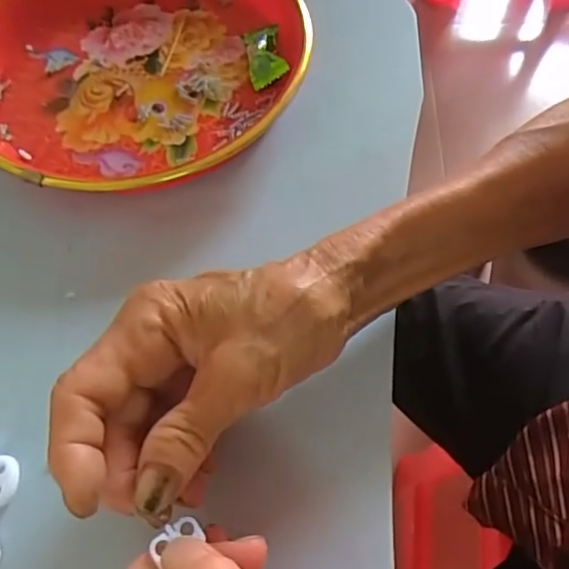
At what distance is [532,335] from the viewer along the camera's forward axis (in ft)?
1.50

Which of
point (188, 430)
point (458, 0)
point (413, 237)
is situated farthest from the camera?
point (458, 0)

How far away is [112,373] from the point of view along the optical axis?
0.684ft

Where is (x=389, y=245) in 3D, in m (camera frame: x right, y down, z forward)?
(0.044, -0.016, 0.241)

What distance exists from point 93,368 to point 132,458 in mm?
37

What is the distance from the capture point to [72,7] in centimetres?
40.6

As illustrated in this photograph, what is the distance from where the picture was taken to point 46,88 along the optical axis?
0.38 m

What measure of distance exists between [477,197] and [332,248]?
7.2 cm

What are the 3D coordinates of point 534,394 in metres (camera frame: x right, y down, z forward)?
(0.196, 0.086, 0.443)

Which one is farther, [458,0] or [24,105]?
[458,0]

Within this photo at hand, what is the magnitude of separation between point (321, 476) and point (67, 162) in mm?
236

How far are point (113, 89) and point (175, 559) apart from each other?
29.6cm

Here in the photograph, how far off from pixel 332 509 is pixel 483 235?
0.14 meters

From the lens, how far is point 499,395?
45.5 cm

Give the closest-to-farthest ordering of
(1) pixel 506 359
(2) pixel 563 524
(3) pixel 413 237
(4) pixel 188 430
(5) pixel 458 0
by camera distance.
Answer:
(4) pixel 188 430
(3) pixel 413 237
(2) pixel 563 524
(1) pixel 506 359
(5) pixel 458 0

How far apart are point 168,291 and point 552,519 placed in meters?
0.30

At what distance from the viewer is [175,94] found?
37.0 centimetres

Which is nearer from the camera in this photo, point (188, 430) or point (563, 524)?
point (188, 430)

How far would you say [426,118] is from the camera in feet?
5.33

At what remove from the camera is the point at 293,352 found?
8.36 inches

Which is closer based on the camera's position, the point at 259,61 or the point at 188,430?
the point at 188,430

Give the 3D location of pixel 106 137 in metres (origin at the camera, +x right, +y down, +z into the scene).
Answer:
(-0.110, -0.091, 0.359)

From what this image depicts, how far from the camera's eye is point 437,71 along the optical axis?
1.59 meters
